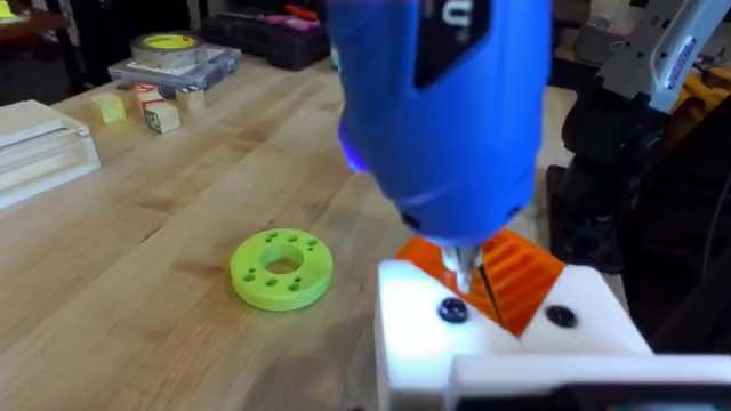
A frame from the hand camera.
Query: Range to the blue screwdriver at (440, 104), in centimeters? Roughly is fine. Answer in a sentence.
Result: I'd estimate 8cm.
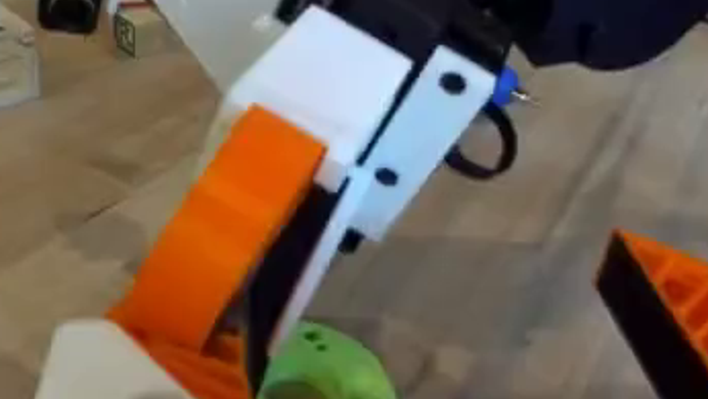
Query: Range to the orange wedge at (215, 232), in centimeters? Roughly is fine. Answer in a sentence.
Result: I'd estimate 15cm.
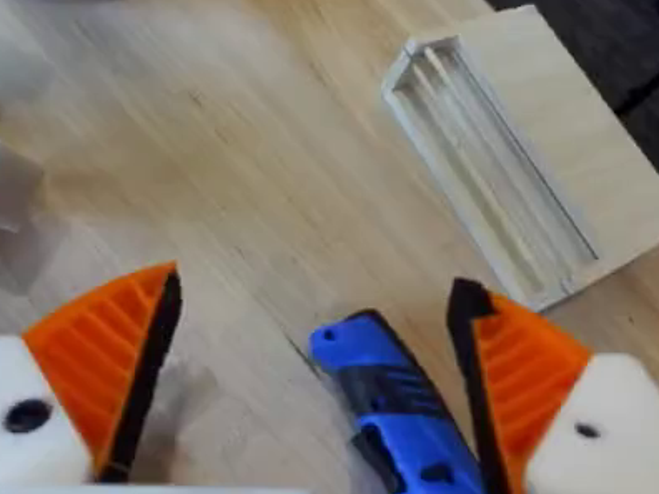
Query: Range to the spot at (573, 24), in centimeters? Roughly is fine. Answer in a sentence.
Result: I'd estimate 198cm.
